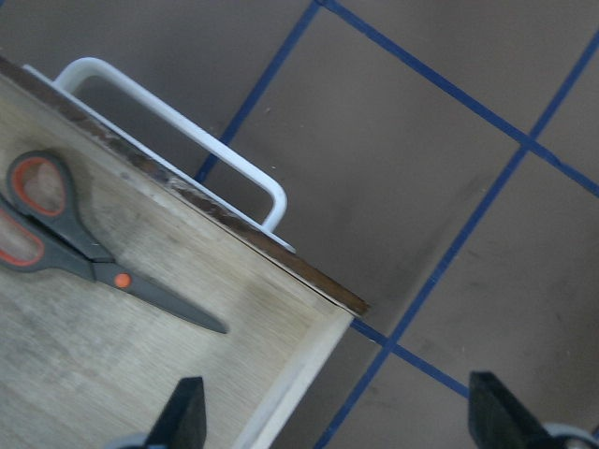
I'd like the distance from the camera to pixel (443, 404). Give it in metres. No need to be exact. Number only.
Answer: 0.44
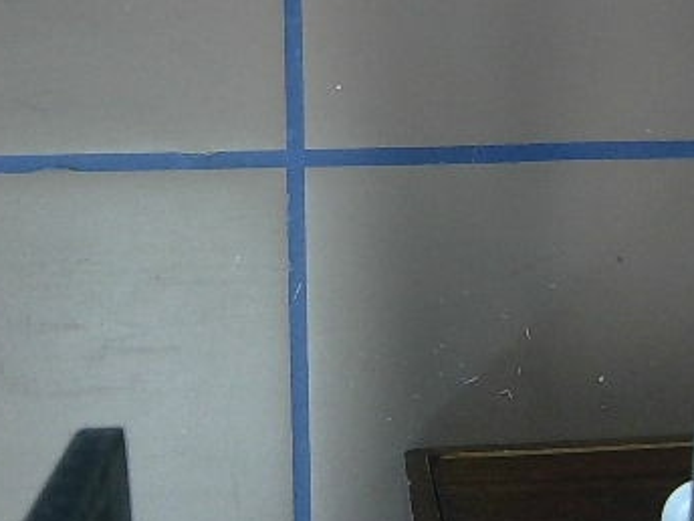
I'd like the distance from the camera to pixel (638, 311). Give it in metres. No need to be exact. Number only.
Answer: 0.52
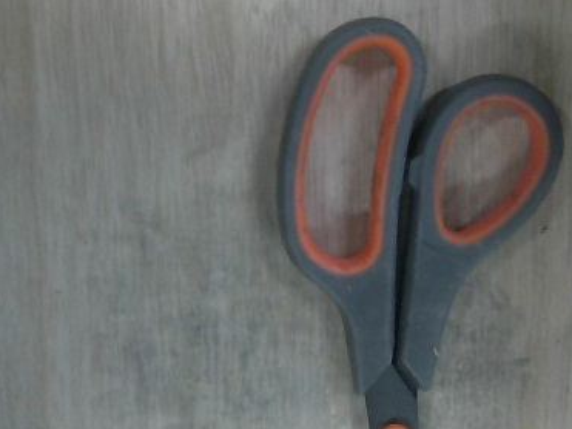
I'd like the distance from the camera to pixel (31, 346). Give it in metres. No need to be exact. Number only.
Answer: 0.21
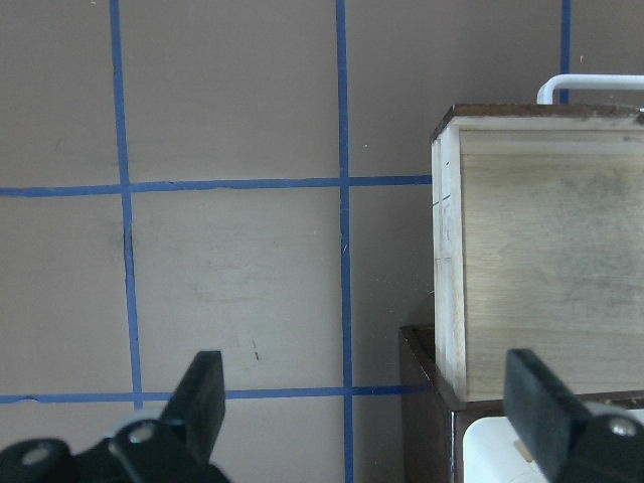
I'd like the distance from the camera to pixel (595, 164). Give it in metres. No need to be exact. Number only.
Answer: 0.41
